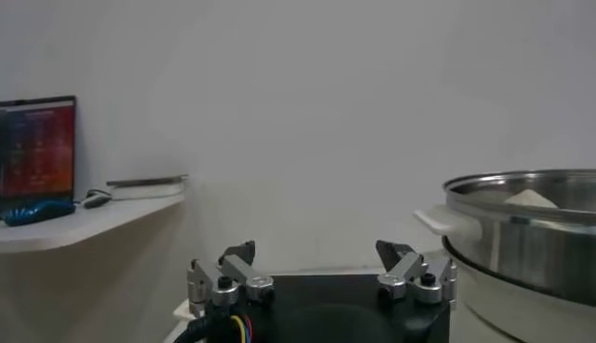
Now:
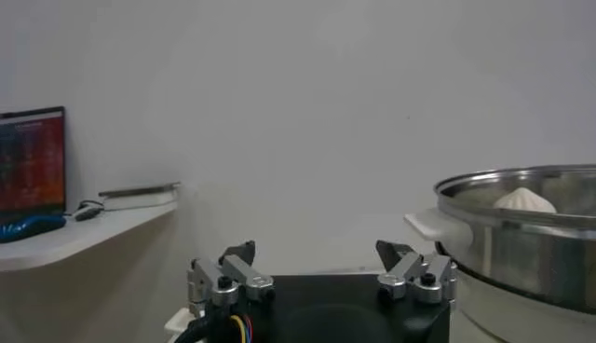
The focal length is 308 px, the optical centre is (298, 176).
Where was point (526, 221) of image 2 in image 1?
[535, 217]
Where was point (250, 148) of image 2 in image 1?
[257, 143]
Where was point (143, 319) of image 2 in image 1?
[145, 309]
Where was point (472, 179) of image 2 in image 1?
[481, 180]
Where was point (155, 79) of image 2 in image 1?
[167, 72]
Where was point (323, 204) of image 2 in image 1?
[328, 201]
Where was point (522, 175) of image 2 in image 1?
[529, 178]
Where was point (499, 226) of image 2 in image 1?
[508, 221]
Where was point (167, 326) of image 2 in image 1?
[175, 313]
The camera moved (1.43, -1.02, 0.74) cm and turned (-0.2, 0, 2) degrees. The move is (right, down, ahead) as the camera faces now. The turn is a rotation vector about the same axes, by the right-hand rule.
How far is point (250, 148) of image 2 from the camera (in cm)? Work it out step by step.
Same point in image 1: (257, 143)
Lens distortion: small
Without the rotation = (257, 143) rotated by (0.2, 0, -2) degrees = (256, 143)
Shift in x = 256 − 250 = 6 px, too small to triangulate
Depth ≈ 67.7 cm
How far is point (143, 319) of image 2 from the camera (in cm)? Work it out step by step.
Same point in image 1: (145, 309)
Lens distortion: small
Without the rotation = (145, 309) rotated by (0.2, 0, -2) degrees = (150, 313)
Shift in x = 150 − 143 = 7 px, too small to triangulate
Depth ≈ 73.5 cm
